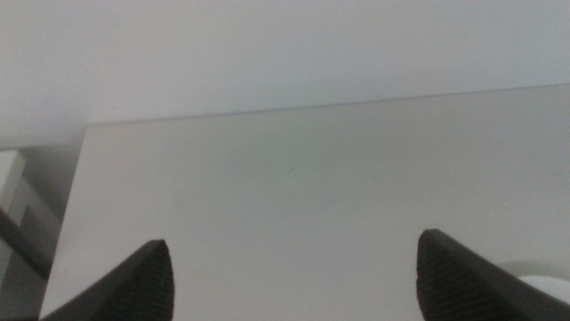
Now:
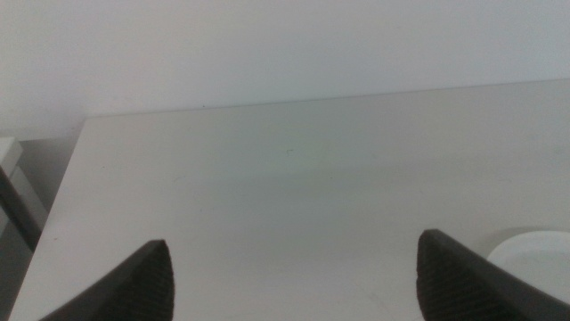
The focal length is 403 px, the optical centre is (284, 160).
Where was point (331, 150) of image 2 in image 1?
[336, 168]
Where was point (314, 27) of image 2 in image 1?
[321, 36]
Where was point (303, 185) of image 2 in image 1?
[306, 211]
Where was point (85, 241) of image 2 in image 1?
[96, 273]
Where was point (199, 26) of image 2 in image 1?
[200, 37]
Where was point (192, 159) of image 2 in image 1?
[196, 177]
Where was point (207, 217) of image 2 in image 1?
[213, 247]
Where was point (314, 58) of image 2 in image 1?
[321, 66]
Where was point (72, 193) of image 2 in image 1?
[79, 218]
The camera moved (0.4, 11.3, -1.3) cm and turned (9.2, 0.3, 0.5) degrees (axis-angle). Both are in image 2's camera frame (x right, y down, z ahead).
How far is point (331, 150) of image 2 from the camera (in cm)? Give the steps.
Same point in image 1: (336, 168)
Lens distortion: small
Corrected for the turn = (336, 168) rotated by (-9.2, -0.3, -0.5) degrees = (335, 233)
Parallax in y = 233 − 150 = 83 px
Pixels from centre = 233 − 160 = 73 px
Depth = (focal length × move down − pixels from centre × move ahead) / parallax = (403 × 11.3 − 73 × (-1.3)) / 83 = (4553.9 − (-94.9)) / 83 = 4648.8 / 83 = 56.0 cm
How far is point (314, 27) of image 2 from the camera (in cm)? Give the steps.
Same point in image 1: (321, 36)
Lens distortion: small
Corrected for the turn = (321, 36) rotated by (-9.2, -0.3, -0.5) degrees = (317, 104)
Parallax in y = 104 − 27 = 77 px
Pixels from centre = 104 − 160 = -56 px
Depth = (focal length × move down − pixels from centre × move ahead) / parallax = (403 × 11.3 − (-56) × (-1.3)) / 77 = (4553.9 − 72.8) / 77 = 4481.1 / 77 = 58.2 cm
